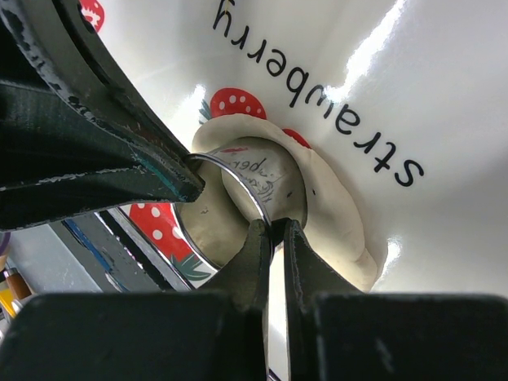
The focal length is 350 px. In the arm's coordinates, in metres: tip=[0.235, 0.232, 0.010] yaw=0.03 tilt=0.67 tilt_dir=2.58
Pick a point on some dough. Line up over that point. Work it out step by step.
Dough: pixel (334, 234)
Going straight down, the gripper lands at: (304, 205)
Offset right in the image ≈ 0.021 m
Offset up in the image ≈ -0.001 m
Image right, in the arm's axes = (cos(yaw), sin(yaw)) = (cos(0.03), sin(0.03)) = (1.000, 0.030)
Image up, in the arm's axes = (-sin(yaw), cos(yaw)) = (-0.030, 1.000)
Move = offset right · image right + offset up · image up = 0.021 · (1.000, 0.030) + (-0.001) · (-0.030, 1.000) = (0.021, 0.000) m
Goal = tip + move = (0.235, 0.232) + (0.021, 0.000) = (0.256, 0.232) m
Distance to move = √(0.021² + 0.000²) = 0.021 m
Already lined up (within 0.02 m)? 0.021 ≥ 0.02, so no
